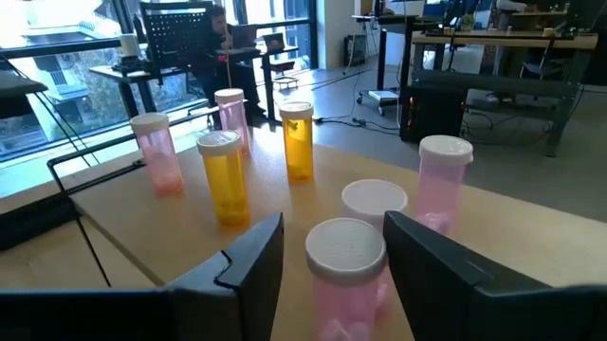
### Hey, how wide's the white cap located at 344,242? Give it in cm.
2.4

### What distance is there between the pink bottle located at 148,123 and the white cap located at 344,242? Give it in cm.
18.3

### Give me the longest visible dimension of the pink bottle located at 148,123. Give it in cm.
6.5

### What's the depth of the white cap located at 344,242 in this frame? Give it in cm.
10.0

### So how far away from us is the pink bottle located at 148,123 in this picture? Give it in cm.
21.9

